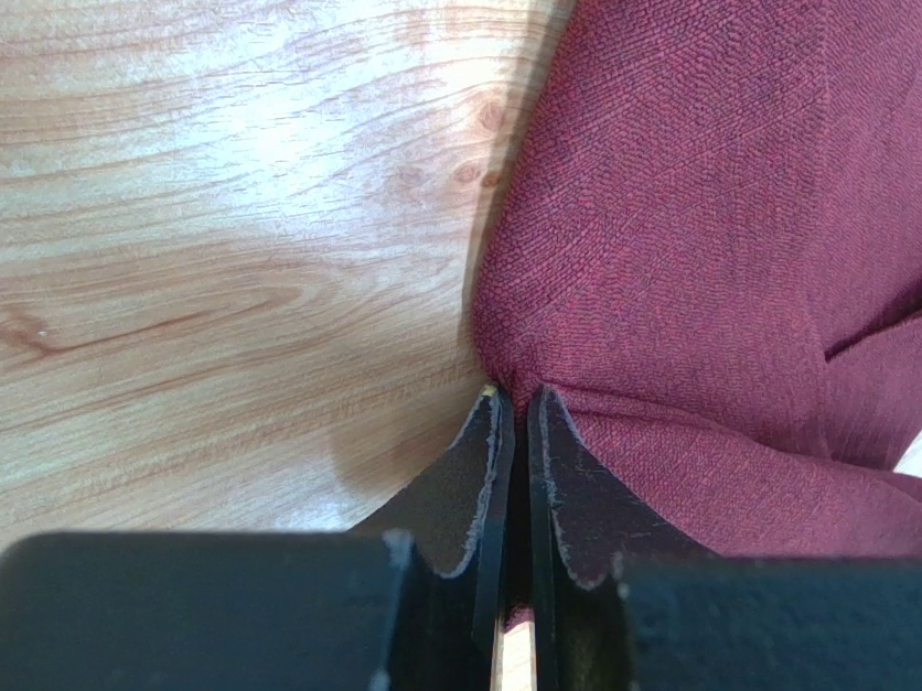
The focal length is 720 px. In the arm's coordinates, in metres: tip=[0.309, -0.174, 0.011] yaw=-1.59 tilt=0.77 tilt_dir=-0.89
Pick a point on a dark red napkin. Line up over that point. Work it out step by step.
Dark red napkin: pixel (775, 243)
Spot straight below the gripper: (501, 389)
Offset right in the picture ≈ 0.082 m
Offset up in the picture ≈ 0.020 m
Picture right, in the arm's axes = (cos(yaw), sin(yaw)) = (cos(-1.59), sin(-1.59)) = (-0.019, -1.000)
Picture up, in the arm's axes = (-sin(yaw), cos(yaw)) = (1.000, -0.019)
Move = offset right * picture right + offset up * picture up = 0.082 * (-0.019, -1.000) + 0.020 * (1.000, -0.019) = (0.018, -0.082) m
New position = tip + move = (0.309, -0.174) + (0.018, -0.082) = (0.327, -0.256) m
Distance to move = sqrt(0.018^2 + (-0.082)^2) = 0.084 m
Lined up already (within 0.02 m)? 0.084 >= 0.02, so no
